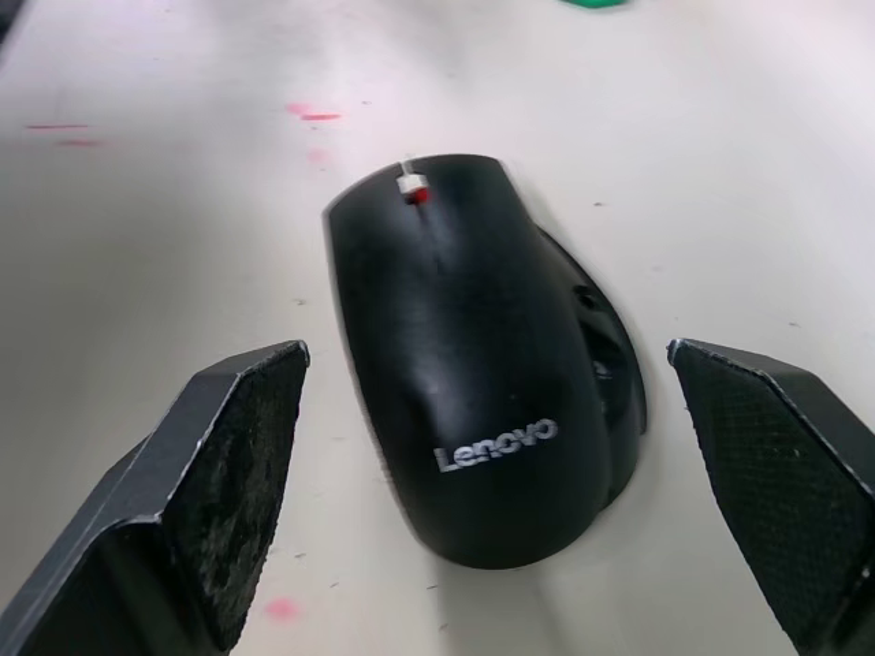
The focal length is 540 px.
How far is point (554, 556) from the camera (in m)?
0.130
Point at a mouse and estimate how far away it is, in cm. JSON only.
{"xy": [494, 362], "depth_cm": 12.3}
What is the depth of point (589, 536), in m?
0.131
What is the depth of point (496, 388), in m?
0.119
